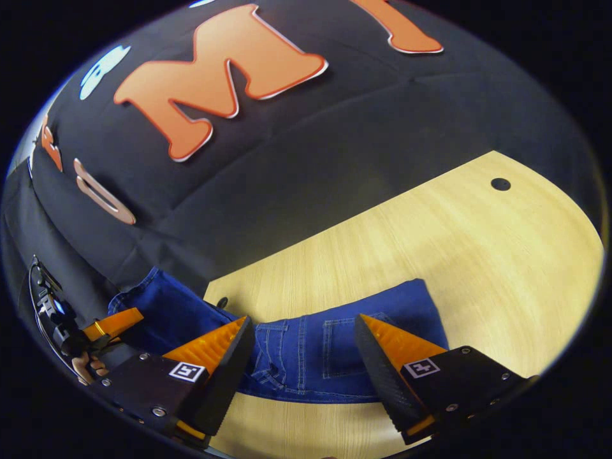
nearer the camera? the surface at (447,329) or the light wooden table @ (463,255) surface at (447,329)
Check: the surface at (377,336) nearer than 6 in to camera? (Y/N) Y
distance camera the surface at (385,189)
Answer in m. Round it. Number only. 0.46
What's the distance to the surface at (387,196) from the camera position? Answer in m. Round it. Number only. 0.48
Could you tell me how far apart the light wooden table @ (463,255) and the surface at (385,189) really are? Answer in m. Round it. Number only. 0.26
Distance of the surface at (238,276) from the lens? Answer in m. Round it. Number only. 0.63
